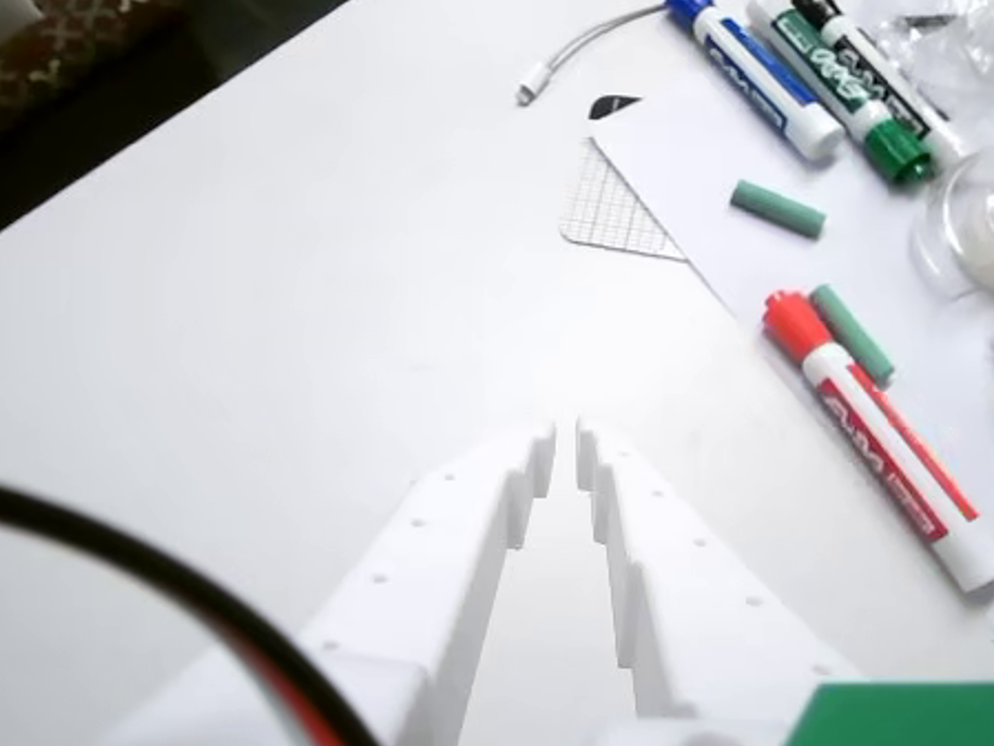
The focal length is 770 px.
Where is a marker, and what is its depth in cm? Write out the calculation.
Pixel: (904, 465)
Opposite edges: (861, 455), (903, 423)
Size in the image = √((903 − 861)² + (455 − 423)²) = 53 px
Real size ≈ 1.8 cm
Depth = focal length × real size / size in the image = 770 × 1.8 / 53 = 26.2 cm
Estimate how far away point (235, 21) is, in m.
1.519
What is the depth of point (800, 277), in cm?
31.8
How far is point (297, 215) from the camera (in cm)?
36.1
